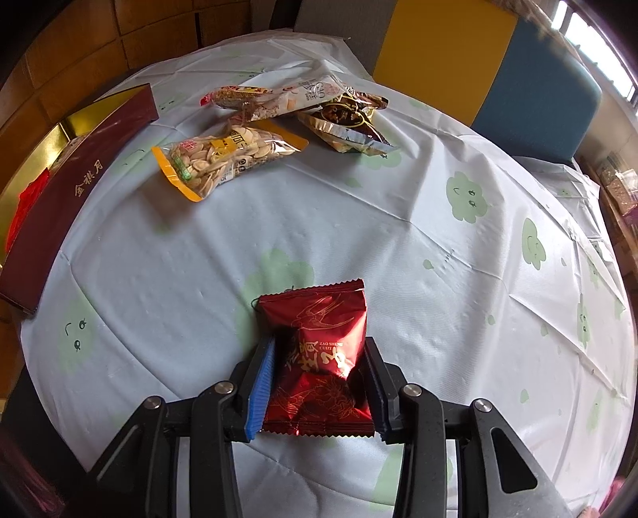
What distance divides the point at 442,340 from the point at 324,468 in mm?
98

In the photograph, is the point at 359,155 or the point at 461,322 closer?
the point at 461,322

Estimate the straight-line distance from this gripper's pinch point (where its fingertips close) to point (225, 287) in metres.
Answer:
0.06

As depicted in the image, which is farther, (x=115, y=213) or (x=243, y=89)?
(x=243, y=89)

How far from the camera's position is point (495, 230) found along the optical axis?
172 mm

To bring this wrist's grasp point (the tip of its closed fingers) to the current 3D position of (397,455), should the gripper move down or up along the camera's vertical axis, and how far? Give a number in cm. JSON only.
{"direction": "down", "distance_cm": 5.8}

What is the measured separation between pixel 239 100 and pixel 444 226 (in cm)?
21.6

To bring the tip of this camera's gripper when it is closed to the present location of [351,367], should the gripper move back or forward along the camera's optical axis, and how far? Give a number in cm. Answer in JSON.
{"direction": "back", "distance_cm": 3.4}

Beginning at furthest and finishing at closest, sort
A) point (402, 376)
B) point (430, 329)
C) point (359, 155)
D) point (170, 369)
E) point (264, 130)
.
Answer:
point (359, 155)
point (264, 130)
point (430, 329)
point (170, 369)
point (402, 376)

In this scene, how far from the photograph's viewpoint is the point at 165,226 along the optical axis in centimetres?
14.1

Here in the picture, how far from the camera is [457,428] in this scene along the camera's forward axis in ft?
0.20

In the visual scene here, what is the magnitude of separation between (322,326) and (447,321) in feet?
0.28

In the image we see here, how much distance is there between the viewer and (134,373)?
10.1 cm

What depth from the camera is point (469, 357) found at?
127 millimetres

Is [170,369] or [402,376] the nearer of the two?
[402,376]

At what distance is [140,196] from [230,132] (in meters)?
0.09

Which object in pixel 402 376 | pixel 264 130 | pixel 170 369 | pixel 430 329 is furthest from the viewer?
pixel 264 130

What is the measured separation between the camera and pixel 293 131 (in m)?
0.19

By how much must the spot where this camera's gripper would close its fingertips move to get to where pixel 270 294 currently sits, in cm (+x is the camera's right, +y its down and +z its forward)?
(-2.6, -2.8, 0.2)

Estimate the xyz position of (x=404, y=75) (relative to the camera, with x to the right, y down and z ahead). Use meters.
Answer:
(0.284, -0.663, 0.558)

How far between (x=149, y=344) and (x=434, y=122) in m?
0.35

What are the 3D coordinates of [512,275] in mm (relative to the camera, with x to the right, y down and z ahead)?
(162, -3, 157)

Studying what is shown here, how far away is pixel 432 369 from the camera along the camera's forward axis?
123mm

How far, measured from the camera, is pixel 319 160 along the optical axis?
178 millimetres

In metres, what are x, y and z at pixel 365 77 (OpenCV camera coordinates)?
(0.145, -0.605, 0.546)

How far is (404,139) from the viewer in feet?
0.68

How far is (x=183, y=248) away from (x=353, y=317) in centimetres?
10.9
